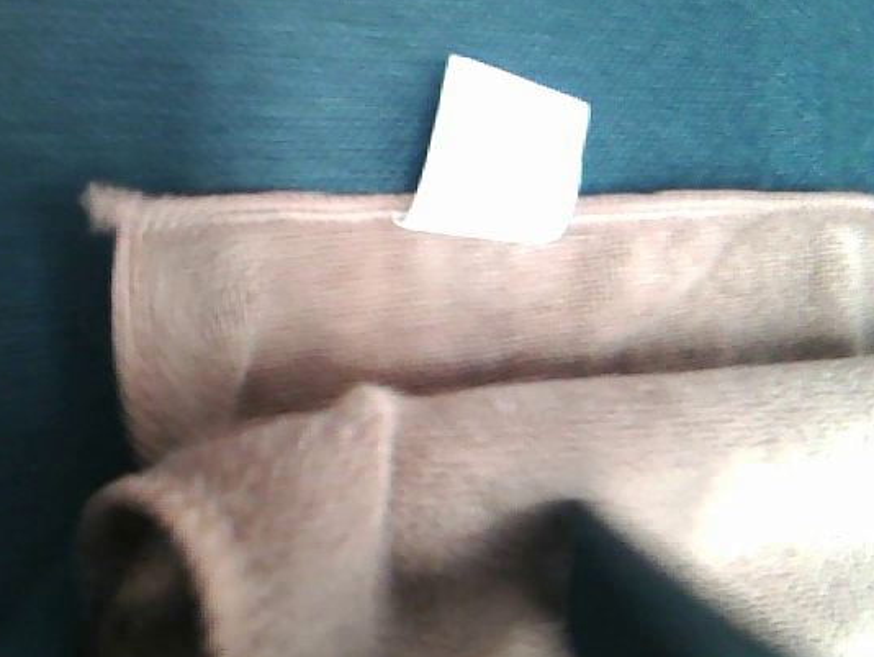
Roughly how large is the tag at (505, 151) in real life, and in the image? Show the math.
Actual size: about 3.1 cm
Endpoints: (480, 238), (527, 81)
Apparent size = sqrt((527 - 480)^2 + (238 - 81)^2) = 164 px
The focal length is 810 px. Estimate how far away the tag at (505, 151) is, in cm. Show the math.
Depth = focal length * actual size / apparent size = 810 * 3.1 / 164 = 15.3 cm
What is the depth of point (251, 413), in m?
0.128
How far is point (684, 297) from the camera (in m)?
0.165
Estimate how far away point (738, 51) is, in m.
0.171
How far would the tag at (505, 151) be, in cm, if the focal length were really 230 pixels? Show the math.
Depth = focal length * actual size / apparent size = 230 * 3.1 / 164 = 4.3 cm
